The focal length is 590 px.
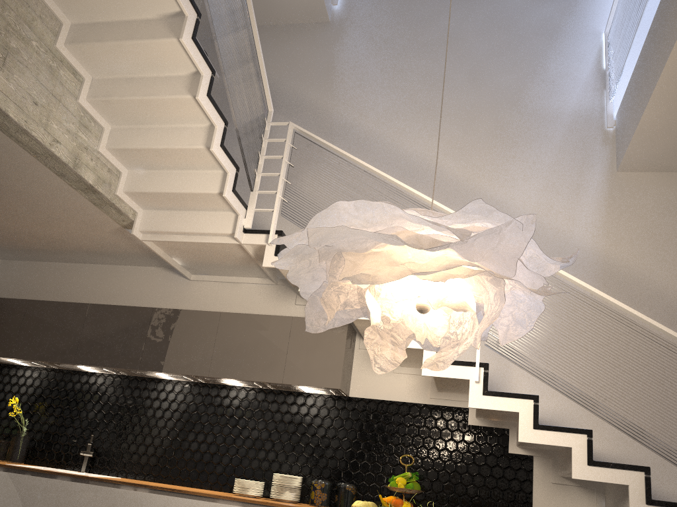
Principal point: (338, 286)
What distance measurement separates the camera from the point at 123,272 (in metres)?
5.43

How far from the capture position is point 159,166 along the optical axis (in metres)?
4.10

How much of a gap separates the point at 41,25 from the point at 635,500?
14.0ft

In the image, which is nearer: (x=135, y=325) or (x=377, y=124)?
(x=135, y=325)

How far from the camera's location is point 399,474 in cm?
431

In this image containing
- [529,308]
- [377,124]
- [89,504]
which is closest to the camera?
[529,308]

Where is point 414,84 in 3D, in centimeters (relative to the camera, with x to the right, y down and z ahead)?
(72, -188, 548)

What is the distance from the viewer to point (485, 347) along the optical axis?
4.52 m

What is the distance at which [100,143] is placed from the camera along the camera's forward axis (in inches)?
154

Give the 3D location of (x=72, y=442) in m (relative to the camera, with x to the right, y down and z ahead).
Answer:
(-2.24, 1.32, 4.93)

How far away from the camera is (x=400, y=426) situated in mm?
4430

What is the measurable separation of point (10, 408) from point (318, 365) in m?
2.91

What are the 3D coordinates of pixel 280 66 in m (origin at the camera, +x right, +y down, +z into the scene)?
(-0.58, -2.21, 5.88)

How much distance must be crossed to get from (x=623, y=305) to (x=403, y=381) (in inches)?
67.9

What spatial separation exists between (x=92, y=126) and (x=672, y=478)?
454 cm

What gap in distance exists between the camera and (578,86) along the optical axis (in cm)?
512

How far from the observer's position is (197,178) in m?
4.08

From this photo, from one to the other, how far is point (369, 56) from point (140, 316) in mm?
3272

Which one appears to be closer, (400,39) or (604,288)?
(604,288)

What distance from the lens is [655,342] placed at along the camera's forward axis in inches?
133

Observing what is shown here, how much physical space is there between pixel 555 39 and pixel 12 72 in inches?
176

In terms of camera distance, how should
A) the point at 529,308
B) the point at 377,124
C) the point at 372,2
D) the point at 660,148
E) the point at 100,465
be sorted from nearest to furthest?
the point at 529,308
the point at 660,148
the point at 100,465
the point at 377,124
the point at 372,2
